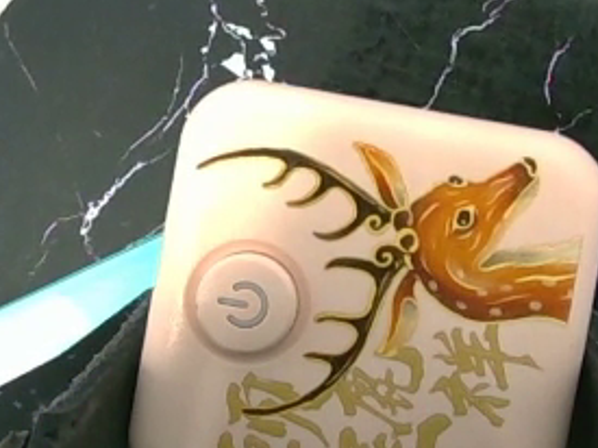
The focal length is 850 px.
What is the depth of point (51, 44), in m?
0.249
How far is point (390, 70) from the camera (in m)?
0.225
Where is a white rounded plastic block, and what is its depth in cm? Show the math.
Pixel: (435, 235)
Opposite edges: (156, 282), (580, 358)
Apparent size = sqrt((580 - 156)**2 + (358 - 282)**2) = 431 px
True size ~ 5.5 cm
Distance from the camera = focal length * true size / apparent size = 850 * 5.5 / 431 = 10.8 cm
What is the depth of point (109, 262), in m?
0.169
